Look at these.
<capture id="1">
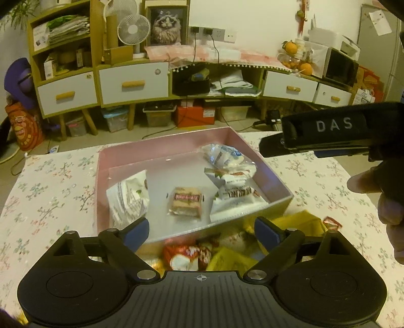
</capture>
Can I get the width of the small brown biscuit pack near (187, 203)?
0.041 m

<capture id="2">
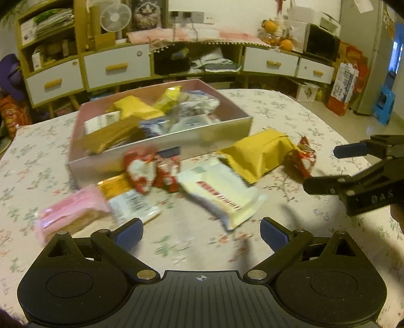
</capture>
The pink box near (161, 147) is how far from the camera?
0.222 m

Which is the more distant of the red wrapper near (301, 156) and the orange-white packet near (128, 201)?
the red wrapper

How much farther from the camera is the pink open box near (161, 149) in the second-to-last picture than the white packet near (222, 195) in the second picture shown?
0.150 m

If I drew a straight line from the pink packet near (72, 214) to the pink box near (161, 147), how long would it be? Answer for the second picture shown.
0.129 m

